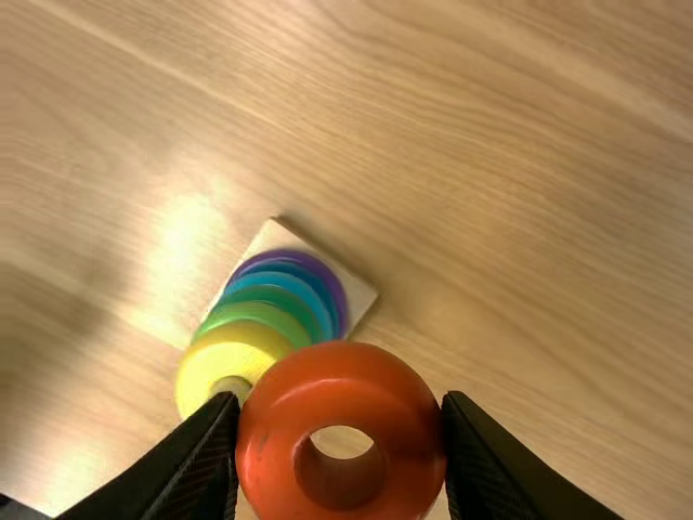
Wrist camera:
Q1. Roughly how much farther back than the peg near <232, 382> is the point at <102, 90>?
a) 21.0 cm b) 7.6 cm c) 12.7 cm
A1. c)

Q2. What's the range from the camera to the point at <447, 164>?
a) 27.0 cm b) 52.1 cm
A2. a)

Q3. Depth of the point at <665, 324> from the viewer?
a) 16.9 cm b) 27.8 cm
A3. b)

Q4. So how far away from us is the point at <99, 125> in this picture?
a) 45.4 cm b) 16.8 cm c) 10.3 cm d) 27.6 cm
A4. d)

Q5. Report the depth value at the point at <453, 76>.
a) 17.7 cm b) 26.1 cm
A5. b)

Q6. How far back from the lens is the point at <330, 244>?
a) 7.2 cm b) 28.1 cm c) 55.3 cm d) 14.3 cm
A6. b)

